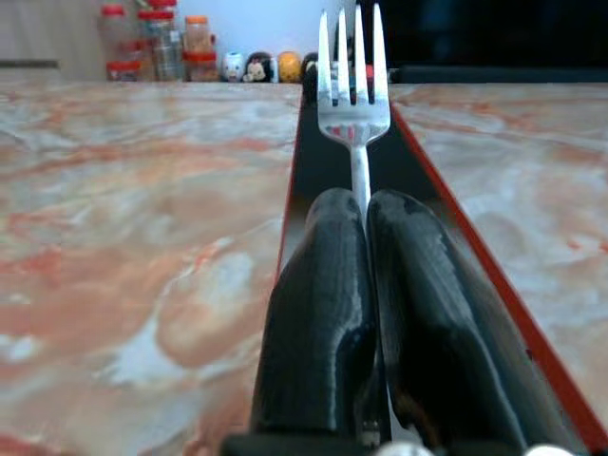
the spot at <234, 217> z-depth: 31.0 centimeters
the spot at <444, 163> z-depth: 40.4 centimeters
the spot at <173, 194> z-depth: 34.4 centimeters
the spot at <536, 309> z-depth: 21.8 centimeters
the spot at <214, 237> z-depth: 28.7 centimeters
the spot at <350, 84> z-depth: 13.5 centimeters
